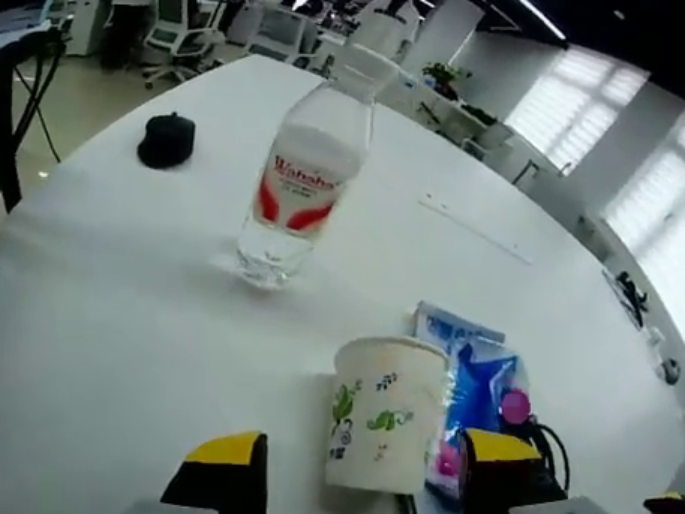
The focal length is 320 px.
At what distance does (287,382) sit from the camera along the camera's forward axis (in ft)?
0.63

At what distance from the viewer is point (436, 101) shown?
323.8cm

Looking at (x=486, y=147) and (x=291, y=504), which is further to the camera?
(x=486, y=147)

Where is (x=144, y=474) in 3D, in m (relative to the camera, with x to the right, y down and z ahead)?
(-0.107, 0.108, 0.112)

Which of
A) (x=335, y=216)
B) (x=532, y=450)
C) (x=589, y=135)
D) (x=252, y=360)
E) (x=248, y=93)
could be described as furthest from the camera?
(x=589, y=135)

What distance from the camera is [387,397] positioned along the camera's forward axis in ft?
0.48

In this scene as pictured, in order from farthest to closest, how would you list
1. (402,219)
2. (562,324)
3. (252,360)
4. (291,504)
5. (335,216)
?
(562,324), (402,219), (335,216), (252,360), (291,504)

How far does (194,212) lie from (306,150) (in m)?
0.15

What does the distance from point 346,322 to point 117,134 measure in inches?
13.54

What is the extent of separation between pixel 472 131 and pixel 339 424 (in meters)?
3.74

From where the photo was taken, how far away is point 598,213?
229.6 centimetres

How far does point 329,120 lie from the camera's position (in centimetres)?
15.6

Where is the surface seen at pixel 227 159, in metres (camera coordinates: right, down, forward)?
(-0.133, -0.115, 0.337)

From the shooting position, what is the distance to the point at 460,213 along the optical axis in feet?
1.80

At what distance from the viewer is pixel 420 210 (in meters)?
0.47

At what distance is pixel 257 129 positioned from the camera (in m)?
0.42

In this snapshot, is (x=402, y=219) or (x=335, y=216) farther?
(x=402, y=219)

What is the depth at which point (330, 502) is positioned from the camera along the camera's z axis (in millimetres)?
143

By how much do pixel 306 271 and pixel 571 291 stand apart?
0.69m

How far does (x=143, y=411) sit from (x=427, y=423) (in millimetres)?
158

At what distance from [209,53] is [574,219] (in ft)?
10.49

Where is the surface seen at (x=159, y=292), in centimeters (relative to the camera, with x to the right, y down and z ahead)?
(-12.7, 2.1, 19.3)

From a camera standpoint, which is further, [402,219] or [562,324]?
[562,324]
